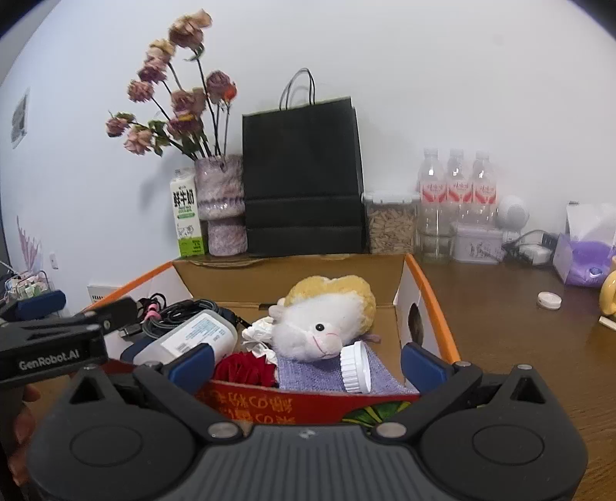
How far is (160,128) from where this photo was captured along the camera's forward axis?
588mm

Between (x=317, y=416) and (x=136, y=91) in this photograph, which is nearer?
(x=317, y=416)

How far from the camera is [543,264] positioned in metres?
0.456

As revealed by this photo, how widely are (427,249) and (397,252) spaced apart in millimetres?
71

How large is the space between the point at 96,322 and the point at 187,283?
0.915ft

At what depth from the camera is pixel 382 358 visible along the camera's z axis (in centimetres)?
26.4

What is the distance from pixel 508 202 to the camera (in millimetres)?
520

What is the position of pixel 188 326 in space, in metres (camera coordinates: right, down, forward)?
(-0.093, 0.038, 0.206)

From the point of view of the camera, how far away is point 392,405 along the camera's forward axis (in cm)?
12.8

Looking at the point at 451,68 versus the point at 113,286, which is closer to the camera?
the point at 451,68

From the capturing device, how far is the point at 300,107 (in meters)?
0.529

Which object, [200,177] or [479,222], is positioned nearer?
[479,222]

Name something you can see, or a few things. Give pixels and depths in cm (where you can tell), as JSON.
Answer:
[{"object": "yellow-and-white plush sheep", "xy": [327, 312], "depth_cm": 24.0}, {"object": "white lid", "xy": [549, 300], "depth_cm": 30.7}, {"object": "tissue pack", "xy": [585, 251]}, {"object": "purple cloth", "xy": [312, 372], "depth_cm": 21.6}, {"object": "coiled grey cable", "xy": [181, 310]}, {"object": "label", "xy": [193, 339]}]

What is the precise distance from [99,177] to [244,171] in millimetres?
755

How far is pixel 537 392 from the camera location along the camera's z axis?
62 millimetres

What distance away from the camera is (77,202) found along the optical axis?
3.100 feet

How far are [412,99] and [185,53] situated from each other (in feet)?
2.247

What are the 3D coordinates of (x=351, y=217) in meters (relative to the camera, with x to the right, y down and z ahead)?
(0.087, -0.124, 0.570)
